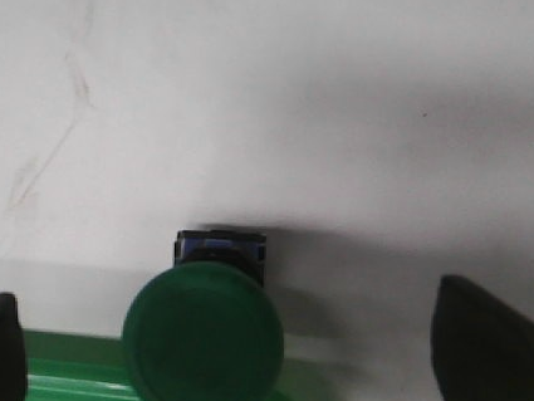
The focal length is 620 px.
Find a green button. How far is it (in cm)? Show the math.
Position in the image: (202, 328)
Edge pixels: (132, 380), (274, 309)
Span in the image = √((274 − 132)² + (380 − 309)²) = 159 px
Actual span ≈ 3.7 cm
Distance = focal length × actual span ÷ span in the image = 620 × 3.7 ÷ 159 = 14.4 cm
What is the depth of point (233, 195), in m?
0.222
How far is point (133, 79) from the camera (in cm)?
22.4
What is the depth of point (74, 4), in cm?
22.5
